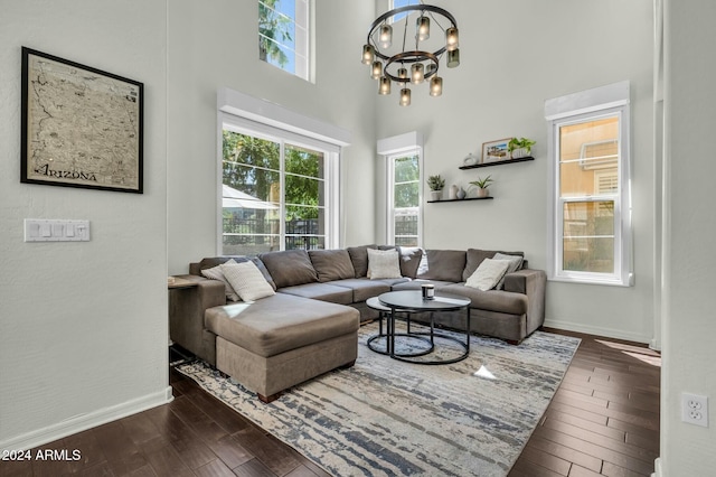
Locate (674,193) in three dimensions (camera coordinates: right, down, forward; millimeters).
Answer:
(1244, -178, 1363)

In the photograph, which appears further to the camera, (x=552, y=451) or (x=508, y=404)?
(x=508, y=404)

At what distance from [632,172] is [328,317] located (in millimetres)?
3497

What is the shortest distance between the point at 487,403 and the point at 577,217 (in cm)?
279

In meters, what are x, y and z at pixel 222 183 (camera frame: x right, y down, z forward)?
(-1.54, -0.63, 3.93)

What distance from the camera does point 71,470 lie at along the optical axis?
5.32ft

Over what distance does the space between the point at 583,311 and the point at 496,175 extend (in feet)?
6.27

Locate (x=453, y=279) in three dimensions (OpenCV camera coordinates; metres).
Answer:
(1.24, 0.53, 4.51)

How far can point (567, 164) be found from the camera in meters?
4.07

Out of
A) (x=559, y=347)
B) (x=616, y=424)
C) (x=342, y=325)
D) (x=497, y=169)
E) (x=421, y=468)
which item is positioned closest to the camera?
(x=421, y=468)

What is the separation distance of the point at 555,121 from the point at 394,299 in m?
2.94

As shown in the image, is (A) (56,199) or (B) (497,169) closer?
(A) (56,199)

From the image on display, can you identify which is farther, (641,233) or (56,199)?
(641,233)

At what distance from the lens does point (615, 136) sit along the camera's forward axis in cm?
377

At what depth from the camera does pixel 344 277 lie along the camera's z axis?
4699 mm

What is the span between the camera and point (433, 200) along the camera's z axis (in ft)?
16.5

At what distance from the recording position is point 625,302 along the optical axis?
363cm

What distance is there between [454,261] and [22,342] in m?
4.13

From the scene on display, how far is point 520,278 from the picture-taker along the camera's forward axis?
3562 mm

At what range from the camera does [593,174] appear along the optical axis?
391 centimetres

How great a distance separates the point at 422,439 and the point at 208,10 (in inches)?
176

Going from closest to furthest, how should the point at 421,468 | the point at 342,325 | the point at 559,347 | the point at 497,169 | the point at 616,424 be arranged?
the point at 421,468, the point at 616,424, the point at 342,325, the point at 559,347, the point at 497,169

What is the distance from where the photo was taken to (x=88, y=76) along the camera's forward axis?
77.7 inches
